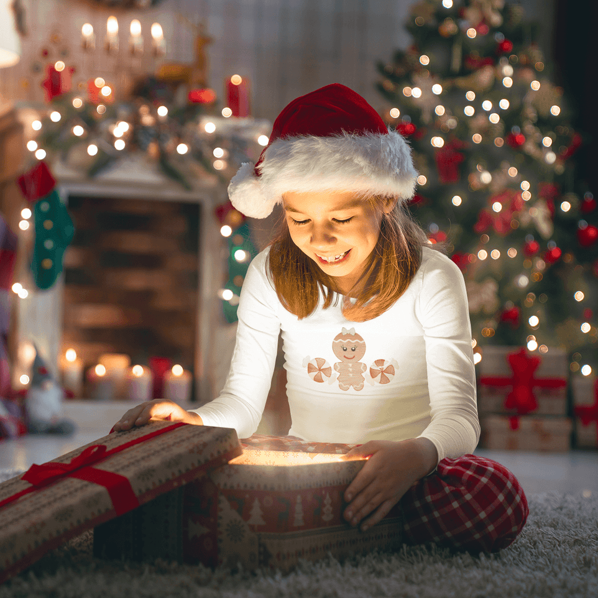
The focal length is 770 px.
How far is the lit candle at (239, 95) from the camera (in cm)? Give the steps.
Edge pixels: (236, 74), (239, 116)
True size ≈ 15.9 cm
Size in pixels = √((239 - 236)² + (116 - 74)²) = 42 px
Distance from the camera = focal length · true size / size in pixels = 770 · 15.9 / 42 = 291.5 cm
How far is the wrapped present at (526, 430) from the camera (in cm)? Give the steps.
Edge pixels: (481, 430), (571, 434)
True size ≈ 26.0 cm
Size in pixels = √((571 - 481)² + (434 - 430)²) = 90 px
Distance from the camera = focal length · true size / size in pixels = 770 · 26.0 / 90 = 222.4 cm
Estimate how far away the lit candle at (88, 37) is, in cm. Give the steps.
Edge pixels: (88, 23), (88, 49)
True size ≈ 10.0 cm
Size in pixels = 49 - 23 = 26 px
Distance from the camera = focal length · true size / size in pixels = 770 · 10.0 / 26 = 296.2 cm
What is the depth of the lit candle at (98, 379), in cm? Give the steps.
Edge pixels: (100, 363), (100, 400)
True size ≈ 12.9 cm
Size in pixels = 400 - 363 = 37 px
Distance from the camera = focal length · true size / size in pixels = 770 · 12.9 / 37 = 268.5 cm
